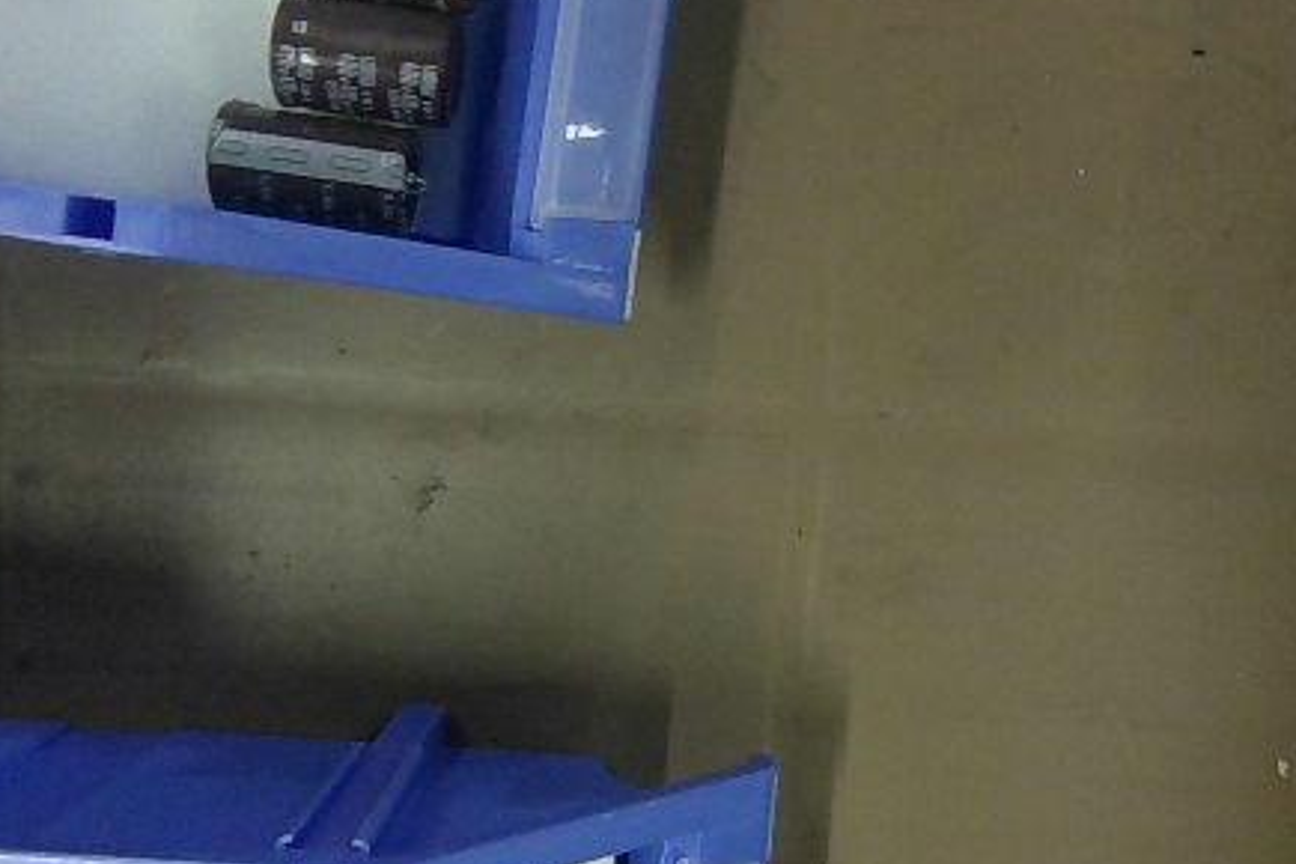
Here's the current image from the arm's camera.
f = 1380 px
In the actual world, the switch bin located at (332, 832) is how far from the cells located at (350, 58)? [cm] Just about 20.2 cm.
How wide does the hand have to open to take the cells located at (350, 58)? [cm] About 3.0 cm across.
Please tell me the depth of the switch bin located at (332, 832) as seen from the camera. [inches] 13.1 in.
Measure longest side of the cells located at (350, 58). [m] Maybe 0.051 m.
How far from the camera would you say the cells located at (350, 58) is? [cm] Somewhere near 36.8 cm.
